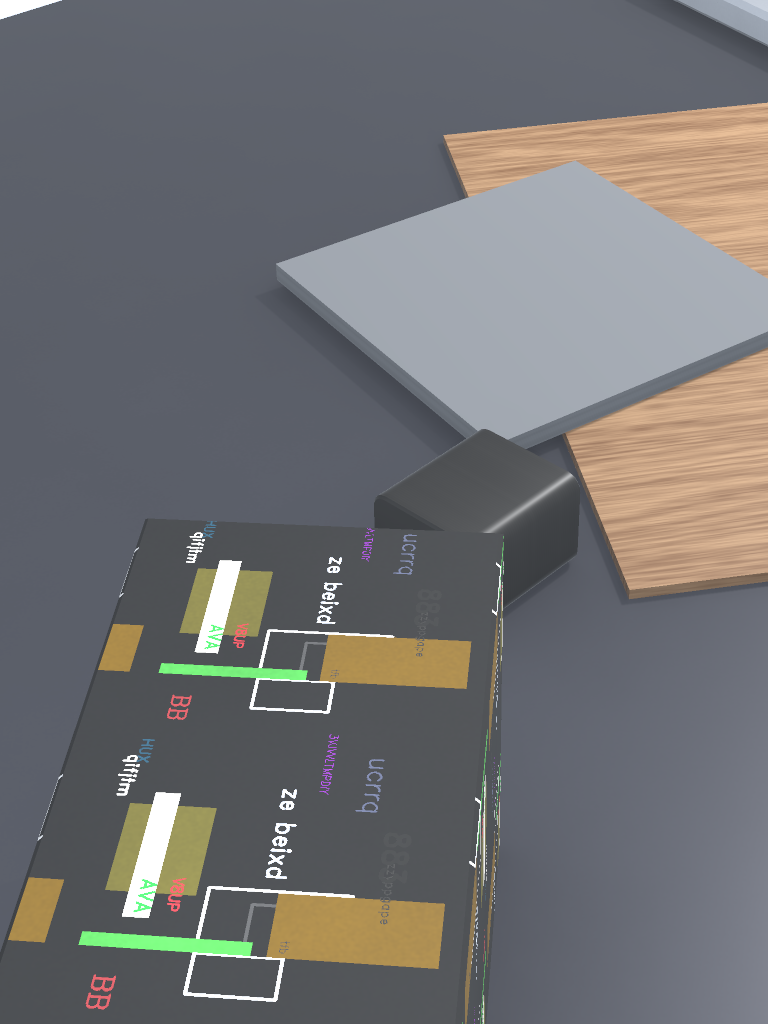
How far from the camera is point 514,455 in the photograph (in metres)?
0.41

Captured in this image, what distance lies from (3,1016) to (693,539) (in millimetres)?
232

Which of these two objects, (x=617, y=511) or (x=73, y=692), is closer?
(x=73, y=692)

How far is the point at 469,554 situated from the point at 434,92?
0.35 meters

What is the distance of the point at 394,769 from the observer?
26.2cm

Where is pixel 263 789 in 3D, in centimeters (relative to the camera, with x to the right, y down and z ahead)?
(-1.7, 4.0, 26.0)

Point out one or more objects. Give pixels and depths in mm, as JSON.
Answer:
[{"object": "tile", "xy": [536, 304], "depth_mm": 493}]

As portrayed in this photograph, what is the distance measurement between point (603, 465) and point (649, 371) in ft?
0.12

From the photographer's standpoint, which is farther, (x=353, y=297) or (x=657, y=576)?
(x=353, y=297)

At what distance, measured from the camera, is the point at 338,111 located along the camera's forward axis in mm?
608

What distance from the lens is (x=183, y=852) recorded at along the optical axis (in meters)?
0.25

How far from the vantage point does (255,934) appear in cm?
23.9

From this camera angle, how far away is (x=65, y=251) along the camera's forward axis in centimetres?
54.0

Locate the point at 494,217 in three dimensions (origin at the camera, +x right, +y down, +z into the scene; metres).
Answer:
(0.032, -0.087, 0.532)

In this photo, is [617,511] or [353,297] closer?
[617,511]

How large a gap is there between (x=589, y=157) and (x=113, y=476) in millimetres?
206

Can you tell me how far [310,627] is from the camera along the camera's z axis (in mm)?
287

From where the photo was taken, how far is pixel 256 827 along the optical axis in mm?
254
